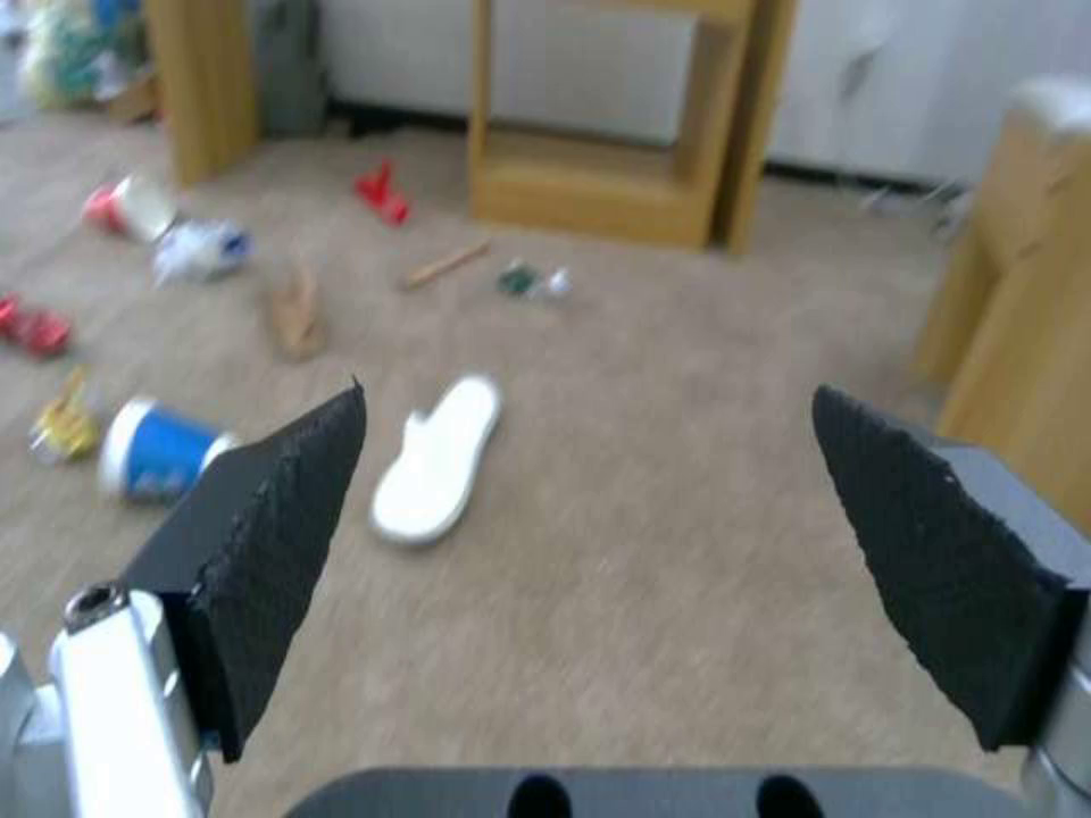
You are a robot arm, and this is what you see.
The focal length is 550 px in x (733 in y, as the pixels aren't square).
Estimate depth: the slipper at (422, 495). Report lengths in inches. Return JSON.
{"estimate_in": 26.2}
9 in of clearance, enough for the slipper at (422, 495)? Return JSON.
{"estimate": true}
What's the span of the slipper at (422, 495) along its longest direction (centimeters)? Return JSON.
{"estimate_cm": 25.9}
